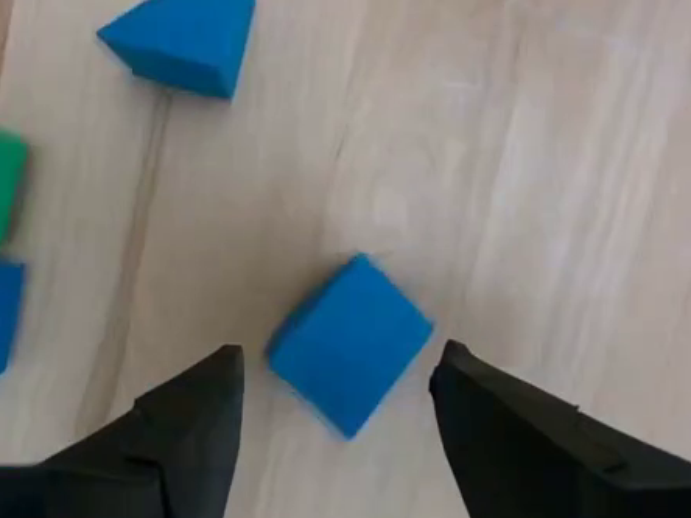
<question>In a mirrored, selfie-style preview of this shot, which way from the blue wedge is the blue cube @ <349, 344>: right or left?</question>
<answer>Left.</answer>
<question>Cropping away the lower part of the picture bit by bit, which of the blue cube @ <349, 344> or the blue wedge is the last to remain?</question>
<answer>The blue wedge.</answer>
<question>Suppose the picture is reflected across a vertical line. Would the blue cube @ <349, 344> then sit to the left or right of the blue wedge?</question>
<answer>Left.</answer>
